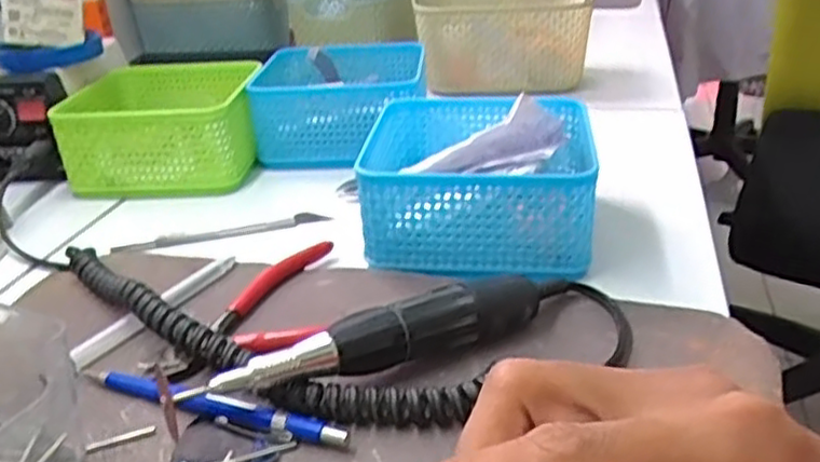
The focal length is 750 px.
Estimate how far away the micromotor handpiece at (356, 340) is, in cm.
33.5
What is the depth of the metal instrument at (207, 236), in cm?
47.7
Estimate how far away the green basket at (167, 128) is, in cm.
57.6
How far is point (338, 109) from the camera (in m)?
0.572
